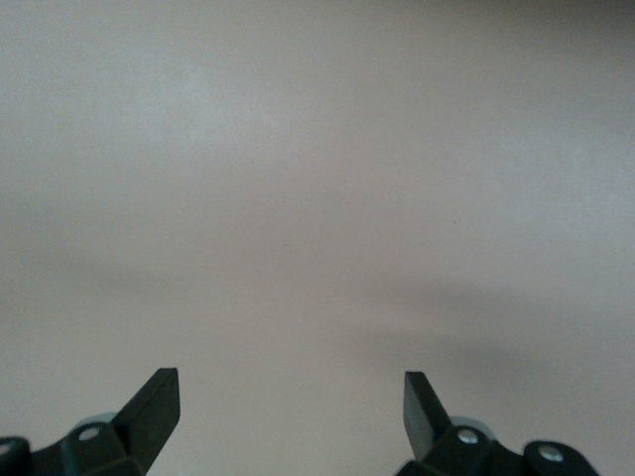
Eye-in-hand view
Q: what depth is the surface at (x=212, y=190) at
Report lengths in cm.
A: 49.5 centimeters.
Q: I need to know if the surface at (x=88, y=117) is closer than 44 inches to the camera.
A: Yes.
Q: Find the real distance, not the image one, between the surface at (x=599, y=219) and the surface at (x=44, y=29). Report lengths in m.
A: 0.736 meters.
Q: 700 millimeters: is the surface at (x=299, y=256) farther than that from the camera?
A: No.
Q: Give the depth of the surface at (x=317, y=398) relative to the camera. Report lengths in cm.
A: 53.1 centimeters.
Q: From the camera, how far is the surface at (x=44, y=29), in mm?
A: 474 millimeters.
